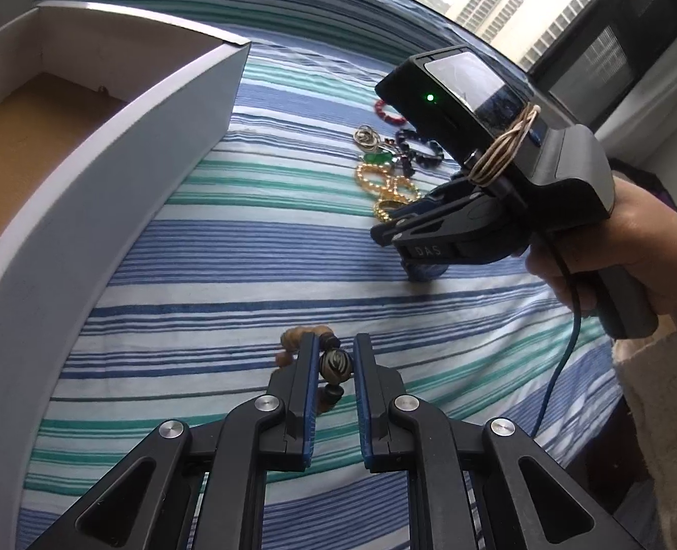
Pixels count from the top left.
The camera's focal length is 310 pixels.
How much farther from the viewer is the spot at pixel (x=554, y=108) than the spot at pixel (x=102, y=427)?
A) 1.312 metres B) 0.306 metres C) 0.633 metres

C) 0.633 metres

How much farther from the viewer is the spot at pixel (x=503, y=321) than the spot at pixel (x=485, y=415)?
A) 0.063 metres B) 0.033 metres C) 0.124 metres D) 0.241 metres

A) 0.063 metres

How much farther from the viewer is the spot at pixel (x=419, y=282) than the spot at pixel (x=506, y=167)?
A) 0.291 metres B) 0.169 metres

B) 0.169 metres

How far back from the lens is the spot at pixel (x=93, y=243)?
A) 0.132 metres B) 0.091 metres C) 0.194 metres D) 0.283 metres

A) 0.132 metres

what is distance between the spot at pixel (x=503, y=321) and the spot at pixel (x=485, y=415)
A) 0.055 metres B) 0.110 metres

B) 0.110 metres

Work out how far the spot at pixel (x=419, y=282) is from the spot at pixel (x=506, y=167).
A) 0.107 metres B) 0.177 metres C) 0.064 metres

B) 0.177 metres

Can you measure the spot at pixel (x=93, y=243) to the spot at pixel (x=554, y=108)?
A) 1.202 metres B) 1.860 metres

A) 1.202 metres

